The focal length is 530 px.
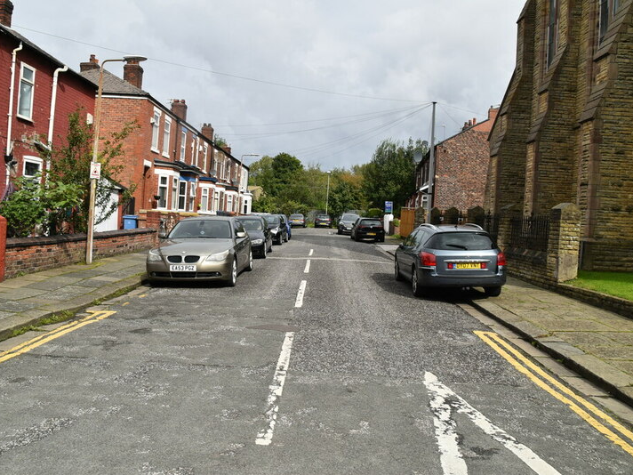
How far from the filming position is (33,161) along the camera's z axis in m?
17.9

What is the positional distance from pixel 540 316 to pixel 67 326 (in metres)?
7.78

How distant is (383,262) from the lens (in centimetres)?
1945

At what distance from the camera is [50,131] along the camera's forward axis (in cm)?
1865

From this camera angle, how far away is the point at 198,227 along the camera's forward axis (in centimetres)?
1298

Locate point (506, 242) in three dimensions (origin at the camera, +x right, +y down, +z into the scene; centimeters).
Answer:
(593, 15, 1662)

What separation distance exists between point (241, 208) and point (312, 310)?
157 ft

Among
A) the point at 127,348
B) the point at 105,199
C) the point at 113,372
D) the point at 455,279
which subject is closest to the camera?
the point at 113,372

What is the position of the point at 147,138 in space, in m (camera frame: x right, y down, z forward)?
(-9.04, -5.29, 27.92)

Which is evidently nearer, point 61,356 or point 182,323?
point 61,356

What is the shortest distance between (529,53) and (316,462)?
73.6ft

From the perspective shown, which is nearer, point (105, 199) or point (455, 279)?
point (455, 279)

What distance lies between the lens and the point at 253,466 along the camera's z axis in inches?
135

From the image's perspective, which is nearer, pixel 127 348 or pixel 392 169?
pixel 127 348

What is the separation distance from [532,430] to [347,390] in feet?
5.46

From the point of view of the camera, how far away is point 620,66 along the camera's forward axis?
1431 centimetres

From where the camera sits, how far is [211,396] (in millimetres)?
4750

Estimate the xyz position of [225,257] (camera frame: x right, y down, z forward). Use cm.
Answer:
(-197, 43, 1133)

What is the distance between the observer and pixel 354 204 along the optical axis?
78393 millimetres

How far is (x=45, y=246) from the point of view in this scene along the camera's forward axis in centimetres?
1180

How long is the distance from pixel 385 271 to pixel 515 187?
924cm

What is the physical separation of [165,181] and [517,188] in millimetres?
18496

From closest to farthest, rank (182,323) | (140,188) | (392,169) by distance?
(182,323) < (140,188) < (392,169)
